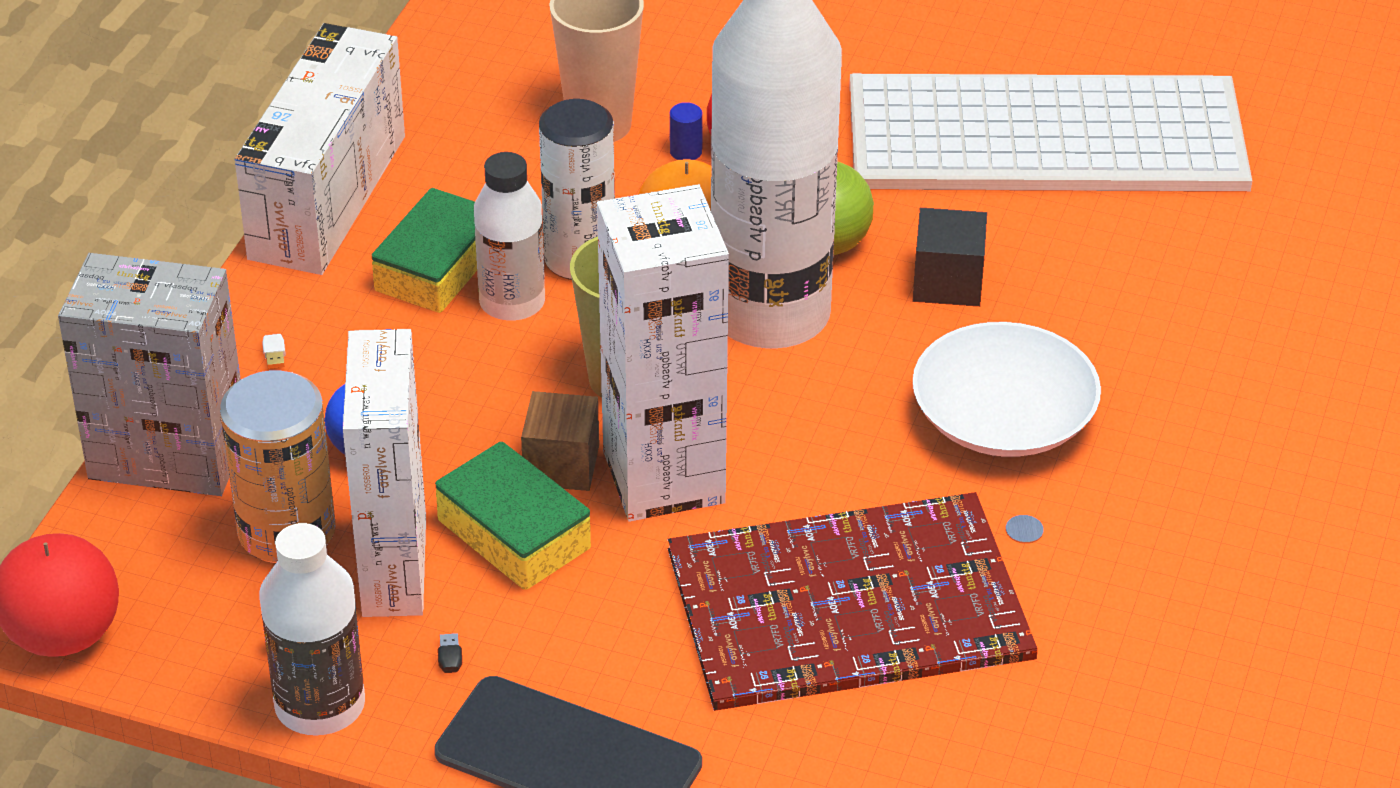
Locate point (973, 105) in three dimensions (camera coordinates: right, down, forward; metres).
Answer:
(0.212, -0.224, 2.429)

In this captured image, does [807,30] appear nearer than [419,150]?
Yes

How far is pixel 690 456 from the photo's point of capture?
82.38 inches

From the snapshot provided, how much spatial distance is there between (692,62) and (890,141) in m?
0.193

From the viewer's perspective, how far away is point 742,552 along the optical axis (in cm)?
208.5

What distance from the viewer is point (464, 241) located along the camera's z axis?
2277 mm

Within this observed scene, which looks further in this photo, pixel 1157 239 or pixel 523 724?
pixel 1157 239

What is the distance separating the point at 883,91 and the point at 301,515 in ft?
2.106

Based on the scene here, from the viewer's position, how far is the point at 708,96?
246.2 centimetres

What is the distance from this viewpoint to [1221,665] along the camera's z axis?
79.79 inches

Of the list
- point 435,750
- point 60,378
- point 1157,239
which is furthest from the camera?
point 60,378

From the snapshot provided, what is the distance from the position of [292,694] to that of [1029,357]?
595 millimetres

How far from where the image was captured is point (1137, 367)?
2234 mm

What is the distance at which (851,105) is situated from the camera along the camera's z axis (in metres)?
2.435

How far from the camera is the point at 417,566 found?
2024mm

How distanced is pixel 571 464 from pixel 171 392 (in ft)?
0.895

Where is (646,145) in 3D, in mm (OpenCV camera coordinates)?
(-41, -192, 2417)
